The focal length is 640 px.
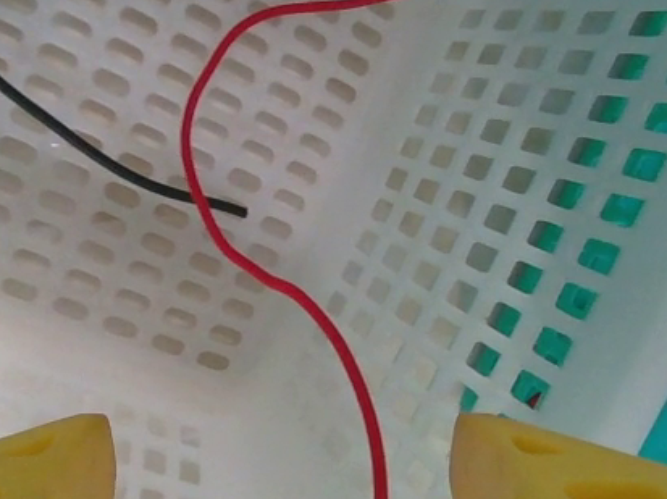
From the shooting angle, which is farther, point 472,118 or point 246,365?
point 246,365

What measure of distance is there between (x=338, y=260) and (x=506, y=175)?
2.36 inches

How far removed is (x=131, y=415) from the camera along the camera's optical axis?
0.615ft

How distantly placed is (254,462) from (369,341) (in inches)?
1.98

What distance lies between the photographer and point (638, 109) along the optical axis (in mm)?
138

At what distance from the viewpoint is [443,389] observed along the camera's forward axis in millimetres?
153

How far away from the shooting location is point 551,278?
5.55 inches

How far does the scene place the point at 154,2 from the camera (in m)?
0.172

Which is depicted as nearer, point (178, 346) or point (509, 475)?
point (509, 475)

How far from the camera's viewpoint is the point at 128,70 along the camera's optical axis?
0.571 ft

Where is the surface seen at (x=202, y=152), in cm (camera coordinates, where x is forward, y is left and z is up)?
(18.6, 3.9, 2.9)

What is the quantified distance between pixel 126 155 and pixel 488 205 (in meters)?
0.102

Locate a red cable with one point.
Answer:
(226, 246)

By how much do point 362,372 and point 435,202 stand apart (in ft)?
0.163

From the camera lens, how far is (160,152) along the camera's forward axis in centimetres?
18.3

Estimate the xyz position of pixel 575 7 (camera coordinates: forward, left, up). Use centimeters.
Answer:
(15.8, -6.0, 6.0)

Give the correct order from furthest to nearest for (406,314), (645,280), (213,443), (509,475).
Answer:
(213,443) → (406,314) → (645,280) → (509,475)

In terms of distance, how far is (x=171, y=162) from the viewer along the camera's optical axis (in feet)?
0.605
